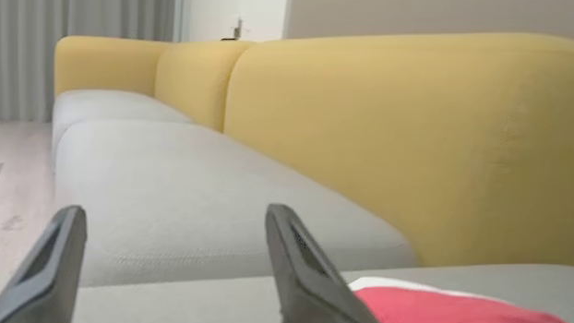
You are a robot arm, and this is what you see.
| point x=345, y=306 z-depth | 77 mm |
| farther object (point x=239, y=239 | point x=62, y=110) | point x=62, y=110 |
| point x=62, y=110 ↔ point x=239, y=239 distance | 1573 mm |
